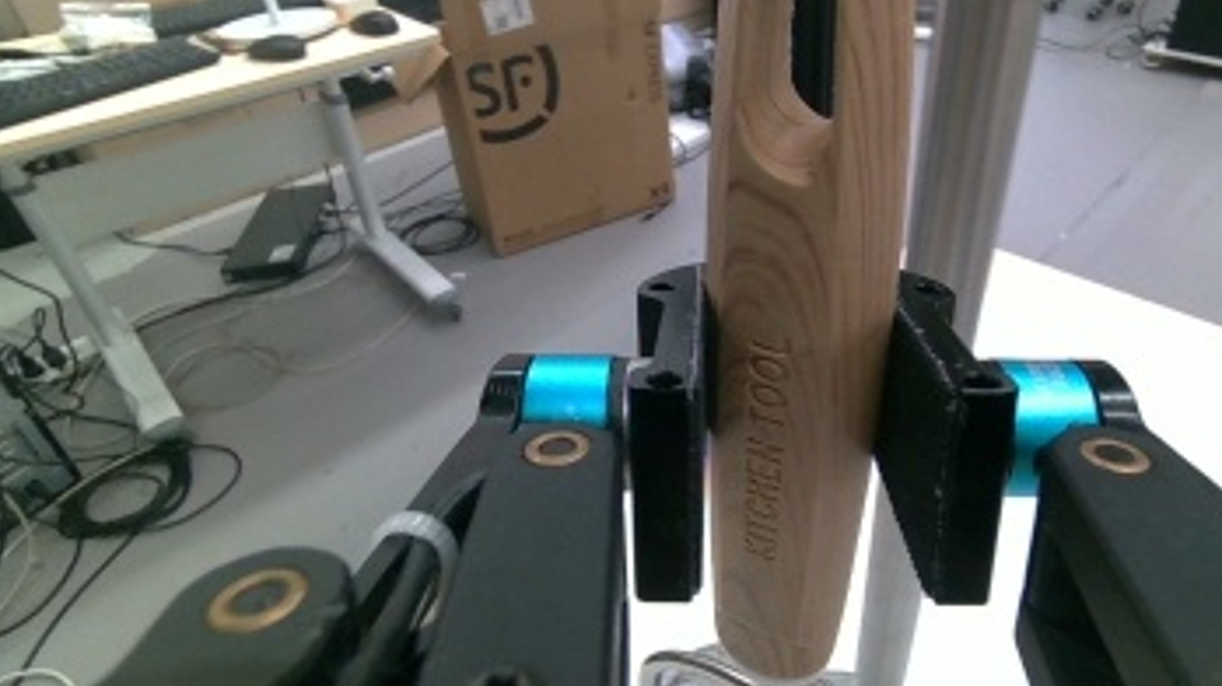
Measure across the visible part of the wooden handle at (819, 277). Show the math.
True size ≈ 2.2 cm
Edge pixels: (708, 271), (893, 281)
Size in the image = √((893 - 708)² + (281 - 271)²) = 185 px
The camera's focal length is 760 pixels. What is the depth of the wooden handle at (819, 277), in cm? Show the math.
Distance = focal length · true size / size in the image = 760 · 2.2 / 185 = 9.0 cm
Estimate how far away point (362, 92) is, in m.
2.350
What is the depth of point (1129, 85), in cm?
273.0
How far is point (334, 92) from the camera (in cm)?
165.8
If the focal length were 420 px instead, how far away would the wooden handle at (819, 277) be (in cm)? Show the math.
Distance = focal length · true size / size in the image = 420 · 2.2 / 185 = 5.0 cm
